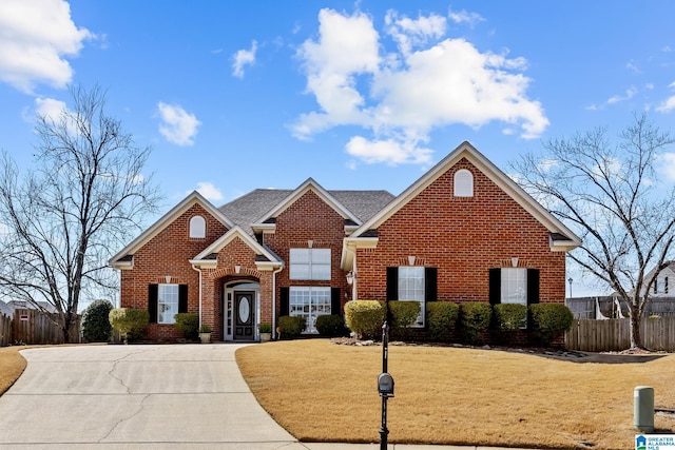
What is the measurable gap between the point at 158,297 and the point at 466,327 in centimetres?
1373

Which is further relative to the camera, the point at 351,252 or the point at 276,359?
the point at 351,252

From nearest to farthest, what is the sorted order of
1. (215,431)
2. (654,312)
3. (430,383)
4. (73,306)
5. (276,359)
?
(215,431) → (430,383) → (276,359) → (73,306) → (654,312)

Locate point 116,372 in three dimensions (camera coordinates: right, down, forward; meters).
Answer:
(-5.23, 3.49, 17.27)

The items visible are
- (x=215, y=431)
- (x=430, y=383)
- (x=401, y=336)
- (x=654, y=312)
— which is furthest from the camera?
(x=654, y=312)

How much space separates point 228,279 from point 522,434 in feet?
66.8

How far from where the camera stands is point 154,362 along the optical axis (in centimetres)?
1881

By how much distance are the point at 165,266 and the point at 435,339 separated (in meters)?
12.9

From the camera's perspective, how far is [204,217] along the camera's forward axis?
103ft

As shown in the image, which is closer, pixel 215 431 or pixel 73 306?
pixel 215 431

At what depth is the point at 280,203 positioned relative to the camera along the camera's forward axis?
31.5 metres

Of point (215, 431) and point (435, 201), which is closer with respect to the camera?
point (215, 431)

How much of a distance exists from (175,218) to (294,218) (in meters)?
5.11

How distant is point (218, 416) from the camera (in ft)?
43.1

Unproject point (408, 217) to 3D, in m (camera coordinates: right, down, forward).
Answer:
(2.38, -0.25, 24.42)

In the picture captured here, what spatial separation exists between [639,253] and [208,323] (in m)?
18.5

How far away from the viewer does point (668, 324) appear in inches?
1226

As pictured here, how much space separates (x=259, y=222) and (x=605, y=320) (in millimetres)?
15237

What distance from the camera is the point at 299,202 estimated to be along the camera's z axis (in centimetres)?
3169

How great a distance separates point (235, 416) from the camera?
1316 centimetres

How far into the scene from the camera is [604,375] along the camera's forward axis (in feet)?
55.3

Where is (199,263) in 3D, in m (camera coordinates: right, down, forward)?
(-5.52, 1.57, 29.27)

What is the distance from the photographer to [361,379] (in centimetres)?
1575
